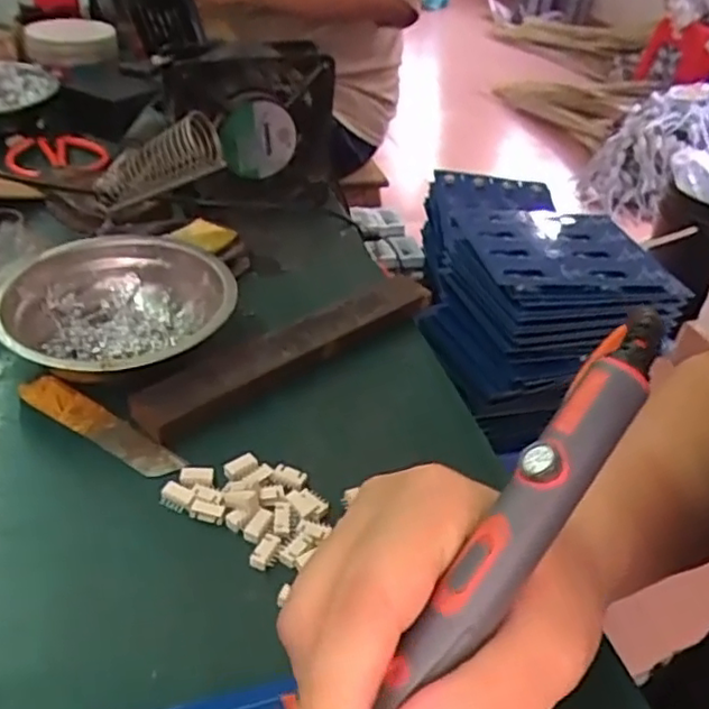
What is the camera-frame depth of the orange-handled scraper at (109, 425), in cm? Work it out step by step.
Edges: (28, 382), (175, 472)
Actual size parallel to the image plane ≈ 8.8 cm
Size in the image = √((175 − 28)² + (472 − 382)²) = 172 px
Focal length ≈ 710 px
Distance from the camera = focal length × actual size ÷ size in the image = 710 × 8.8 ÷ 172 = 36.3 cm
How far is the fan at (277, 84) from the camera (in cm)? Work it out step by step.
Edges: (164, 98), (333, 98)
Actual size parallel to the image plane ≈ 12.4 cm
Size in the image = 333 − 164 = 169 px
Distance from the camera = focal length × actual size ÷ size in the image = 710 × 12.4 ÷ 169 = 52.1 cm
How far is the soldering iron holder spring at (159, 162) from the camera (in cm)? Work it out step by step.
Edges: (93, 190), (218, 135)
Actual size parallel to the image plane ≈ 8.9 cm
Size in the image = √((218 − 93)² + (190 − 135)²) = 137 px
Distance from the camera = focal length × actual size ÷ size in the image = 710 × 8.9 ÷ 137 = 46.1 cm
